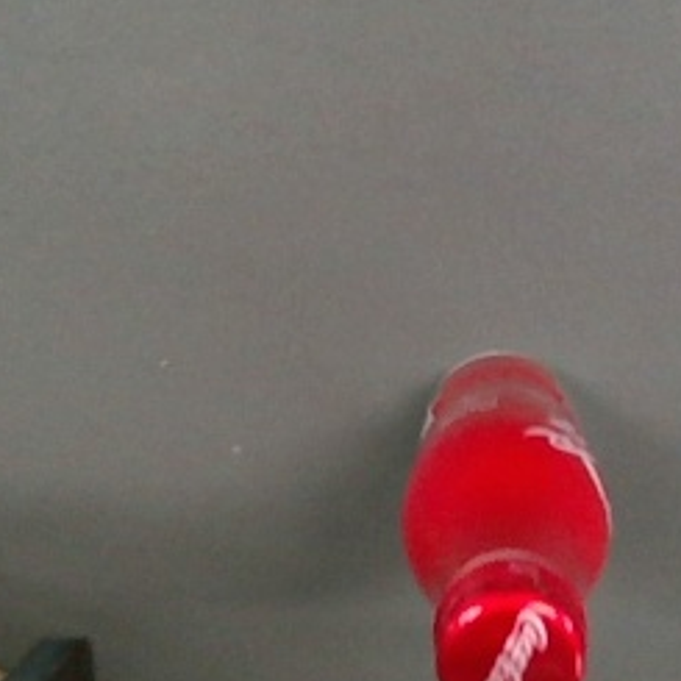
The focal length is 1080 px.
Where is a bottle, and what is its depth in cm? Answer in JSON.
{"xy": [504, 498], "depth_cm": 23.4}
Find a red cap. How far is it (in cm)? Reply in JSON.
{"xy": [512, 629], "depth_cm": 18.5}
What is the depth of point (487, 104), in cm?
35.9
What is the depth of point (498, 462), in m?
0.248
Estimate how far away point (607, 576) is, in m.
0.375
